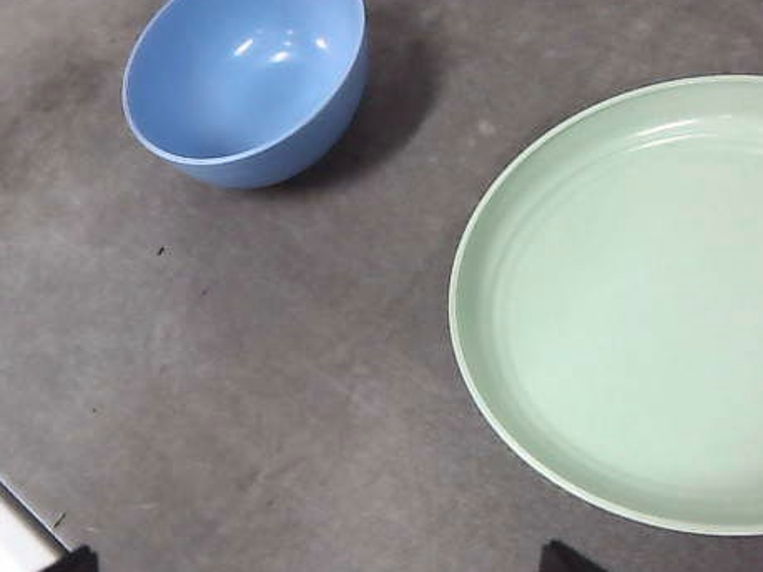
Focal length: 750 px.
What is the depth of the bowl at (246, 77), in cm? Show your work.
Physical size ≈ 13.3 cm
Opposite edges: (122, 90), (363, 90)
Apparent size = 363 - 122 = 241 px
Distance from the camera = focal length * physical size / apparent size = 750 * 13.3 / 241 = 41.4 cm
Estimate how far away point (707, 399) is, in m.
0.302
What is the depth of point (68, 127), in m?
0.493
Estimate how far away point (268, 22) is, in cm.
44.4
